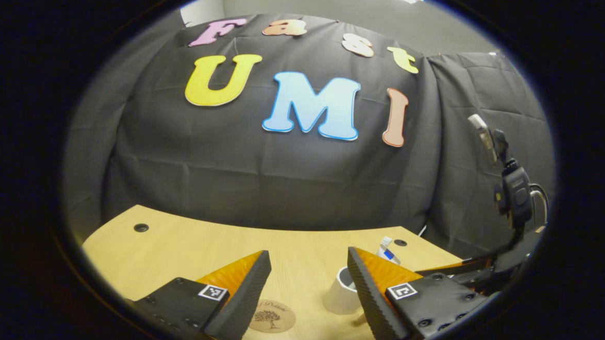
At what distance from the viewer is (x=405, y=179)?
2.677ft

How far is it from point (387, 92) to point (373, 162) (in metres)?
0.475

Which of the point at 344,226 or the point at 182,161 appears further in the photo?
the point at 344,226

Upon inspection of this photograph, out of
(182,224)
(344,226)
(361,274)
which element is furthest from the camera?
(344,226)

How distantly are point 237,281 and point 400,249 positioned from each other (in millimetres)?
645

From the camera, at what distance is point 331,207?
0.752 meters

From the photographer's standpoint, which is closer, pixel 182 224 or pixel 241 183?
pixel 182 224

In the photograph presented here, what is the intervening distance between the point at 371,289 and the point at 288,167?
640 mm

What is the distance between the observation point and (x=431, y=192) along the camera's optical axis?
85.8 cm

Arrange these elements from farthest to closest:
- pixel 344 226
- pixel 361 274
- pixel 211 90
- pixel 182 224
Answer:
pixel 344 226 → pixel 211 90 → pixel 182 224 → pixel 361 274

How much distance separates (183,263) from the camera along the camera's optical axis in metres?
0.270

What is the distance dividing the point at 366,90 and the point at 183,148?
93.5cm

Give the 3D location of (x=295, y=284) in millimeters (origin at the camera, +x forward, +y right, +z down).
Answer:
(303, -19, 305)

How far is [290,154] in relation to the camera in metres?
0.689

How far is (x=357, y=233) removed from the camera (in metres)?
0.620

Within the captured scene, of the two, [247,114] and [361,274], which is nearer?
[361,274]

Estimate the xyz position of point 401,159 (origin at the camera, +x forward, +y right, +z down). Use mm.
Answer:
(798, 549, -74)

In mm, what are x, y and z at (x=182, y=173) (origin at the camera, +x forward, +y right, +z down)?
(594, -533, 9)

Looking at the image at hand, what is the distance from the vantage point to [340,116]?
71.7cm

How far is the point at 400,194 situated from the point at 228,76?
1136mm

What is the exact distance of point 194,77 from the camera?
21.71 inches

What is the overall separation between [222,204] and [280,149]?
367 millimetres

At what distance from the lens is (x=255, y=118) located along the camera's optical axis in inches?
25.48
